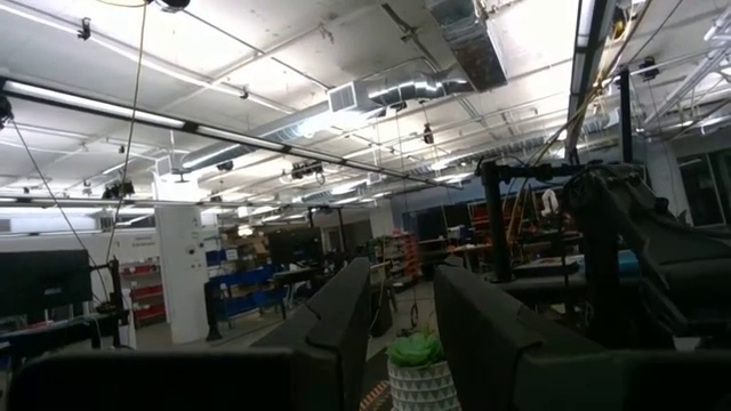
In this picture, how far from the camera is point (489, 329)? 0.07 m.
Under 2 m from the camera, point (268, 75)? Nope.
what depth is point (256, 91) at 3.73 m.
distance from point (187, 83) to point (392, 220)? 3.17 m.
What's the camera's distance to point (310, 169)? 5.52 m.
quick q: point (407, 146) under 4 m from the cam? Nope.
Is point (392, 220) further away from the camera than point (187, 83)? Yep.
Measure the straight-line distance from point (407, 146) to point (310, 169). 1.49 m.
